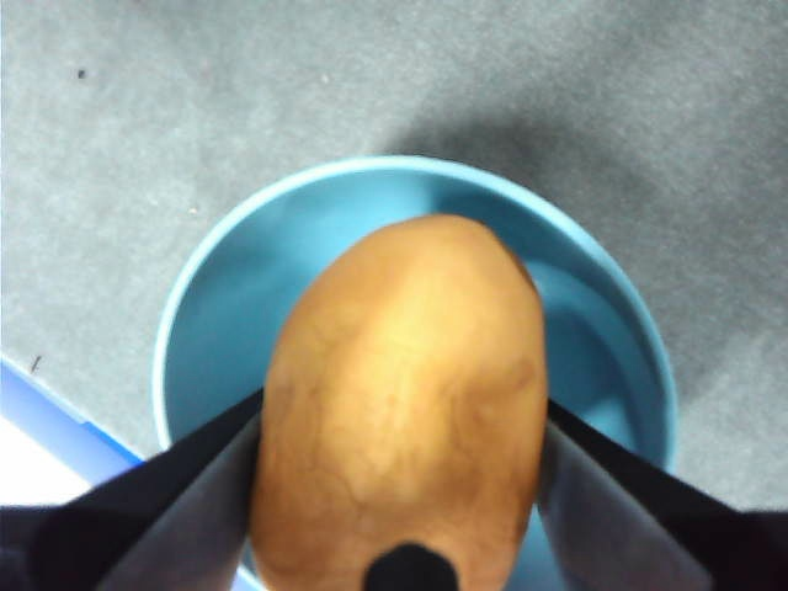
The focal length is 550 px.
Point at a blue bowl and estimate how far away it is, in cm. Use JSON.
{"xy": [237, 289], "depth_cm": 14.0}
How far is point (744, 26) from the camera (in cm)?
14.1
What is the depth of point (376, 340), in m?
0.087
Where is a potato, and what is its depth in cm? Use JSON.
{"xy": [406, 405], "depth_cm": 8.3}
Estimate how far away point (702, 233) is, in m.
0.155
